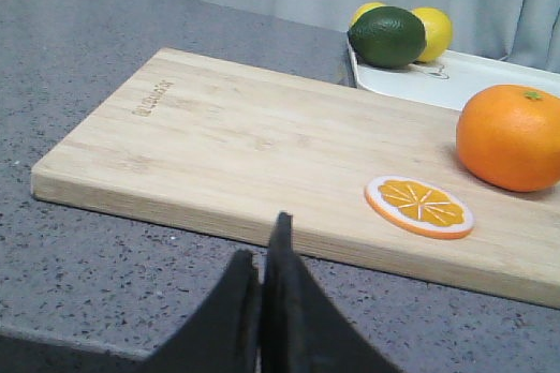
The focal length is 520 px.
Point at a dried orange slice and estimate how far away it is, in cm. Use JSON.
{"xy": [412, 204], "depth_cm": 28.3}
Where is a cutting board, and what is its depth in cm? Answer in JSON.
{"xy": [204, 145], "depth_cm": 30.6}
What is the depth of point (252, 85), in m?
0.416
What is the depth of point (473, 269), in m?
0.253
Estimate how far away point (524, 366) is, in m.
0.220
